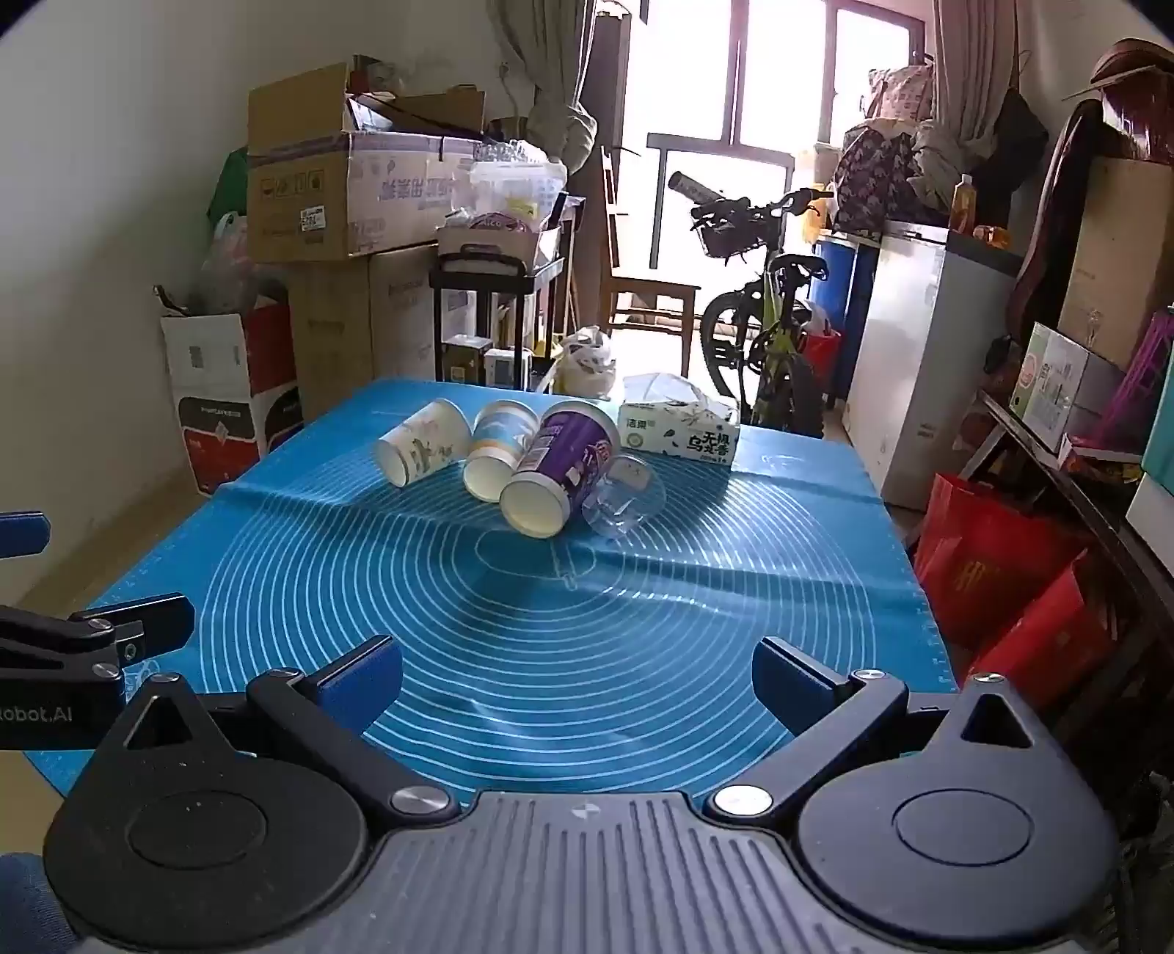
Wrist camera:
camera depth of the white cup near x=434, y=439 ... 48 cm
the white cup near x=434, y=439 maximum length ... 9 cm
